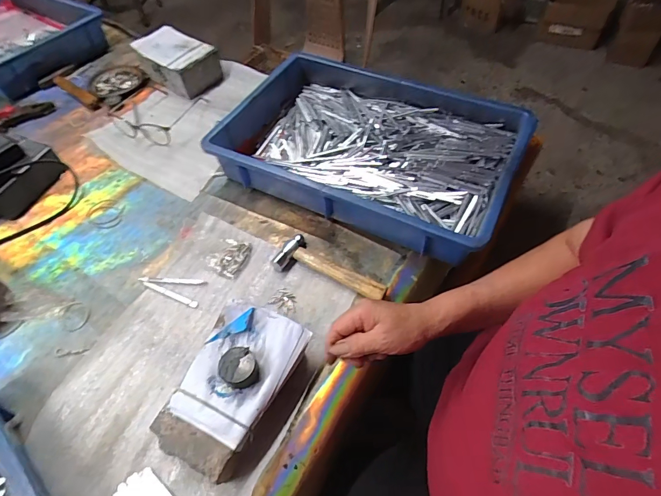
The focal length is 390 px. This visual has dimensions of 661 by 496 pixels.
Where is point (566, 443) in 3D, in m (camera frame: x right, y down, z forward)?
(0.137, 0.114, 0.226)

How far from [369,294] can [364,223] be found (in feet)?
0.35

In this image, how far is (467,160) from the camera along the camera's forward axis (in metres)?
0.56

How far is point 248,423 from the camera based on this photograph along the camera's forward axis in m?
0.38

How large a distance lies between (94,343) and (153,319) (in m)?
0.07

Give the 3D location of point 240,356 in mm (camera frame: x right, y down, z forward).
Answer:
(-93, 113, 403)

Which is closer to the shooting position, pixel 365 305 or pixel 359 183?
pixel 365 305

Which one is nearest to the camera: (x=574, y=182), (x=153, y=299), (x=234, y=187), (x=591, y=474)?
(x=591, y=474)

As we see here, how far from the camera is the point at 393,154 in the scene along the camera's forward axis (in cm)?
59.1

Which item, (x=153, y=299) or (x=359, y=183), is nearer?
(x=153, y=299)

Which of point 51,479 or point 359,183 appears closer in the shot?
point 51,479

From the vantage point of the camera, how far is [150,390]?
44.3cm

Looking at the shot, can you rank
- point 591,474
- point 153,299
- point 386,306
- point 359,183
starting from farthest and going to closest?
point 359,183 > point 153,299 > point 386,306 > point 591,474

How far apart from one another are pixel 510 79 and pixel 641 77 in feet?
1.34

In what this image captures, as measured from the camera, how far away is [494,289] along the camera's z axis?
0.39 metres

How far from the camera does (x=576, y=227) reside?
390mm

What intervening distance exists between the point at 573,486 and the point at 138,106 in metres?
0.85

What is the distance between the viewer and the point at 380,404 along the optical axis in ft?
1.71

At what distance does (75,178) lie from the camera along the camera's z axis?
2.099 ft

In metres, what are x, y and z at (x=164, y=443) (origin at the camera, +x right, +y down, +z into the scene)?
(-0.160, 0.189, 0.376)

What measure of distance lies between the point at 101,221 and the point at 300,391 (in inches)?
15.98

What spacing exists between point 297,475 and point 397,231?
30.7 centimetres

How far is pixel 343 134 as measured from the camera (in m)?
0.64
